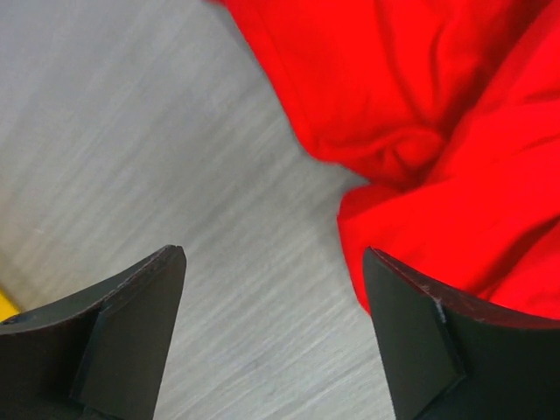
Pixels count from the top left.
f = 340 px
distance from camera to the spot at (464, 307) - 8.0 centimeters
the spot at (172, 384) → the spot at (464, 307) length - 28.7 centimeters
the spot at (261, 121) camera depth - 23.1 centimeters
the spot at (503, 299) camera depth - 17.6 centimeters
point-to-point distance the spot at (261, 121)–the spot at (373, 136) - 7.4 centimeters
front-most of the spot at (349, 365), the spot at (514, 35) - the spot at (514, 35)
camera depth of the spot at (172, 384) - 29.7 centimeters
